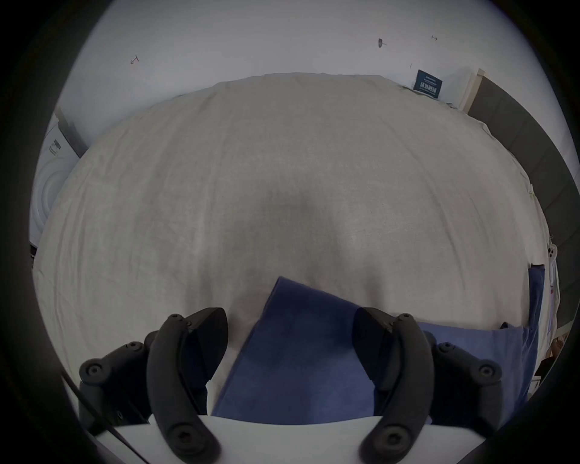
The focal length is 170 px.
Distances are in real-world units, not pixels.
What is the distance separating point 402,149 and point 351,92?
0.23 meters

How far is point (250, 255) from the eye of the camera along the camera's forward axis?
0.12m

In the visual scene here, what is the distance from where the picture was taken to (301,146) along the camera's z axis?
171 mm

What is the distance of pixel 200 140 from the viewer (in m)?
0.19

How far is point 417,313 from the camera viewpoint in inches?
3.68

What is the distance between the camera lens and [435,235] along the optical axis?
121 millimetres

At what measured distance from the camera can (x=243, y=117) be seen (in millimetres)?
215

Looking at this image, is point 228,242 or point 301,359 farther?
point 228,242

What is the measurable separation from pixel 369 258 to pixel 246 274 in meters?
0.09

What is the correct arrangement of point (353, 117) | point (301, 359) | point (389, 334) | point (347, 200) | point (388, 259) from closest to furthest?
1. point (389, 334)
2. point (301, 359)
3. point (388, 259)
4. point (347, 200)
5. point (353, 117)

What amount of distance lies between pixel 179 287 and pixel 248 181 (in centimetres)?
10.6

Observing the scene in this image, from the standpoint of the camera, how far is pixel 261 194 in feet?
0.46

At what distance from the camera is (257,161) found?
161 mm

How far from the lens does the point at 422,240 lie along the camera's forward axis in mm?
119

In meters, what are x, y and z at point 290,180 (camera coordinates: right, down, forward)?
(0.000, -0.046, 0.147)

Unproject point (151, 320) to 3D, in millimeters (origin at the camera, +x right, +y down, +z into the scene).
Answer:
(-107, 68, 91)

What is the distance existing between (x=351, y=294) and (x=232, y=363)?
9.0 cm

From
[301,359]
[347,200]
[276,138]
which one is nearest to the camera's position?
[301,359]

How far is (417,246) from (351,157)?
0.362ft

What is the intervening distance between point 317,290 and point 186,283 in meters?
0.09

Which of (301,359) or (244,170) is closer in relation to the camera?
(301,359)

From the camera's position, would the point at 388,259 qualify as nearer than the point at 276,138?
Yes

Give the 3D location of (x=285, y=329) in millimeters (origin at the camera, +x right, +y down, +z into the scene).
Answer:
(-3, 61, 97)
